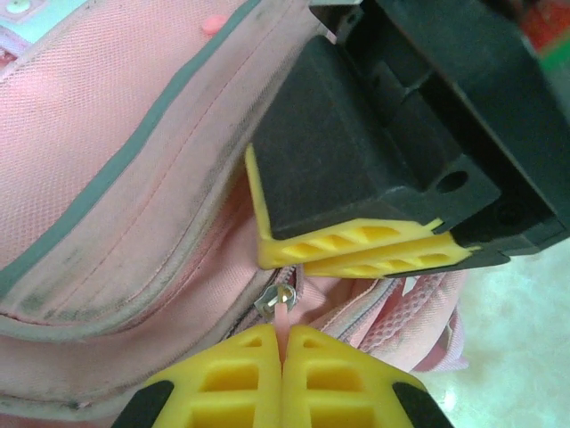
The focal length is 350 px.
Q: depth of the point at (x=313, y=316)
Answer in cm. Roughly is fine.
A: 14 cm
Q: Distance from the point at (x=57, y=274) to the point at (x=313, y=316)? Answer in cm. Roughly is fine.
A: 10 cm
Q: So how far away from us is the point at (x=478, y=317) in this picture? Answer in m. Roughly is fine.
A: 0.21 m
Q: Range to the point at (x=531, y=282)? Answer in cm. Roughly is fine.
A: 23 cm
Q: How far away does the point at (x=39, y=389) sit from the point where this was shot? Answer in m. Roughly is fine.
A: 0.12 m
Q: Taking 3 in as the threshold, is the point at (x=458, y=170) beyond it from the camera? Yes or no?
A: no
